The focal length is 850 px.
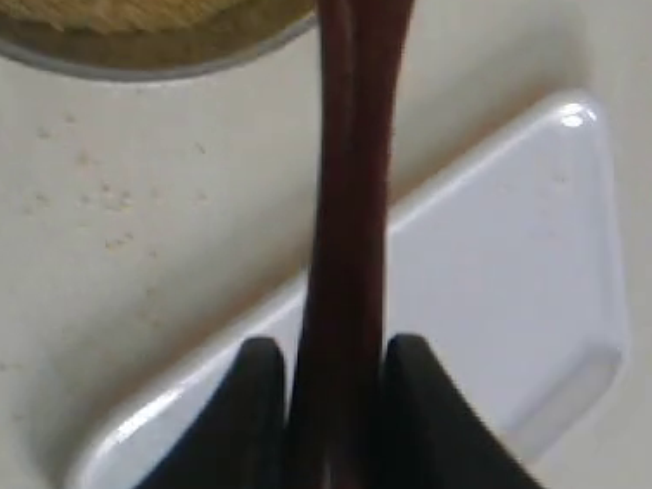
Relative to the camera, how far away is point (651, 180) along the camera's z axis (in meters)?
0.415

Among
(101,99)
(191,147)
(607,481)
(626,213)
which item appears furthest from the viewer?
(607,481)

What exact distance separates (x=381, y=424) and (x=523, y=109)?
255 millimetres

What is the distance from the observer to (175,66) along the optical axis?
17.1 centimetres

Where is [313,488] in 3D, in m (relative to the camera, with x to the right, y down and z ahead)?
(-0.001, 0.028, 0.102)

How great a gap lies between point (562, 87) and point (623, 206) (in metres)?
0.090

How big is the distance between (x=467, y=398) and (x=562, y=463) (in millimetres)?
113

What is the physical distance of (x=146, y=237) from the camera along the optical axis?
0.860 feet

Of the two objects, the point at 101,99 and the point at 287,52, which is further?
the point at 287,52

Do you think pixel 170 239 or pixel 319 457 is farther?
pixel 170 239

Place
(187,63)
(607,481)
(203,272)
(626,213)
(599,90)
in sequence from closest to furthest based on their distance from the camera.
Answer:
(187,63) → (203,272) → (599,90) → (626,213) → (607,481)

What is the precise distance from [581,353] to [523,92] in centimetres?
16.6

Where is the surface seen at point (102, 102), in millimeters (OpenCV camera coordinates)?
(-62, -39, 235)

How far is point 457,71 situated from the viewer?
30.8cm

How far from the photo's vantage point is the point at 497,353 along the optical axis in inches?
15.63

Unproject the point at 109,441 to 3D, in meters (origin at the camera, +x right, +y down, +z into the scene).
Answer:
(-0.069, 0.062, 0.279)

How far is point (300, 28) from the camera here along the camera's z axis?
0.605 ft

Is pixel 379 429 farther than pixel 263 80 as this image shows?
No

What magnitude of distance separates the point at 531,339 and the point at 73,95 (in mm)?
259

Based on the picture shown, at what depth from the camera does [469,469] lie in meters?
0.085

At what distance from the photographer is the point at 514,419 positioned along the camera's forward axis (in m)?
0.430

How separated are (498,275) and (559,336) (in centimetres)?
7.1

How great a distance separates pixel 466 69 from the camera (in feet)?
1.017
